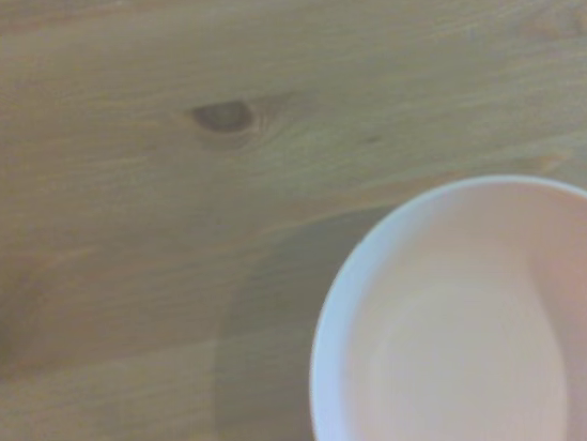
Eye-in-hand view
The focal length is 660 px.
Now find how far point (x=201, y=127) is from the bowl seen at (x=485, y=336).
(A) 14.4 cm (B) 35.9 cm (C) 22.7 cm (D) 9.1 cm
(A)
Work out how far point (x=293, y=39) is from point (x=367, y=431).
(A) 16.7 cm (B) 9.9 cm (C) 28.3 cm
(A)
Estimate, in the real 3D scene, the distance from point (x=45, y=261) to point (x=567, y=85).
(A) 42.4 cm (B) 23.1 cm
(B)
